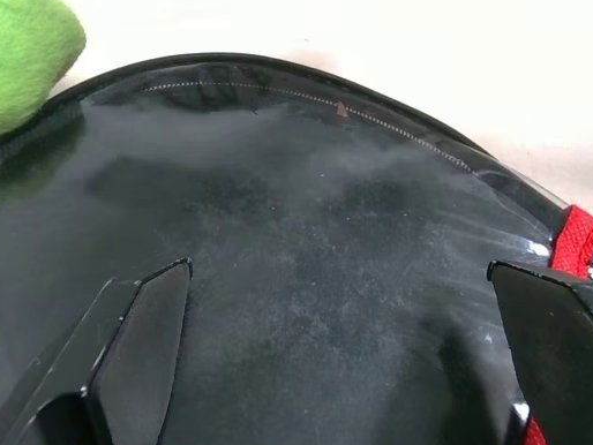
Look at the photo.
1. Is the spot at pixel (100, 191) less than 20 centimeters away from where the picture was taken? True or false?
true
